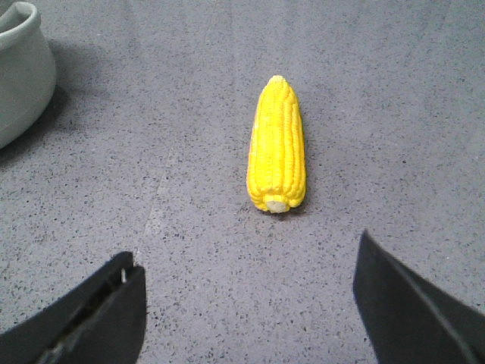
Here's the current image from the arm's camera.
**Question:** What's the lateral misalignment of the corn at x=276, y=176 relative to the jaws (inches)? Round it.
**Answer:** Right 1 inch

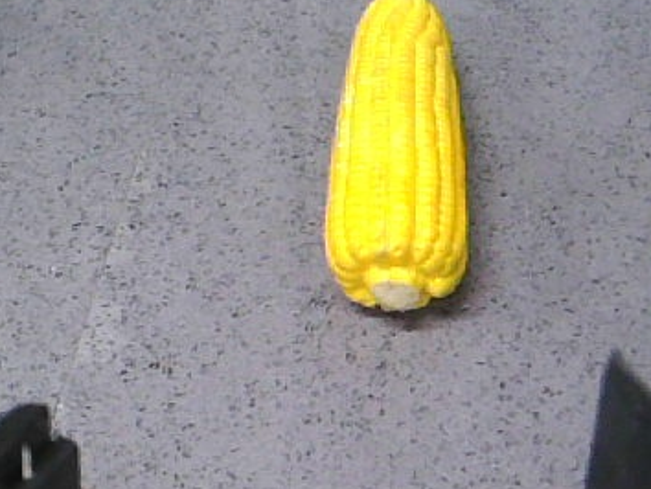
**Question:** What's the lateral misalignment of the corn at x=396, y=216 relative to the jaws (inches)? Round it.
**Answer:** Right 1 inch

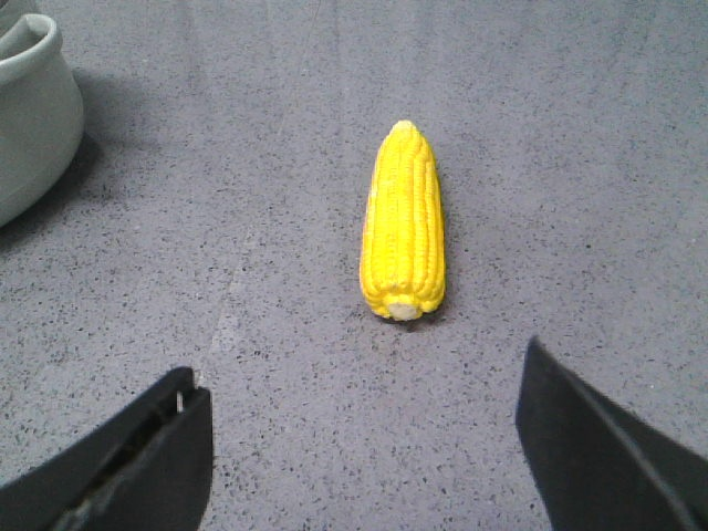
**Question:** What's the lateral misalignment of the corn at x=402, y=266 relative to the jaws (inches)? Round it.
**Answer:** Right 1 inch

